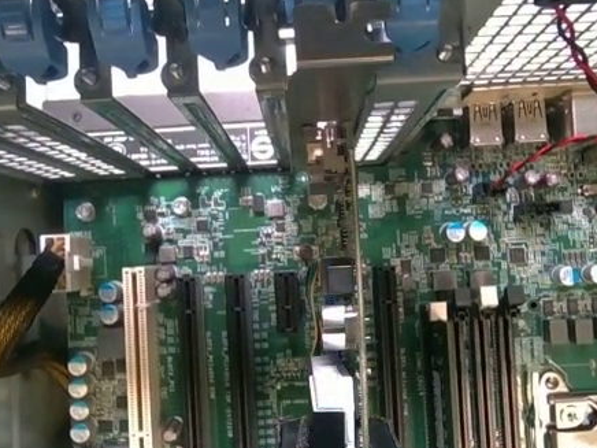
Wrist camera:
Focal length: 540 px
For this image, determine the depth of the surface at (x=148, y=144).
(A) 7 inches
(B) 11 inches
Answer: (A)
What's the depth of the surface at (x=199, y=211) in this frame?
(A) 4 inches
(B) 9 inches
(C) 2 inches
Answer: (B)
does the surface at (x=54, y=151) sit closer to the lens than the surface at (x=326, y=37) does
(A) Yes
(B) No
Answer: (B)
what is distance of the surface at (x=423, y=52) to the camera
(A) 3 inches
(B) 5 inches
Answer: (B)
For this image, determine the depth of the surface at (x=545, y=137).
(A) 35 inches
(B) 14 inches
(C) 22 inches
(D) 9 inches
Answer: (D)
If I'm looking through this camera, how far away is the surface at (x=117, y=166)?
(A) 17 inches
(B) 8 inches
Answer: (B)
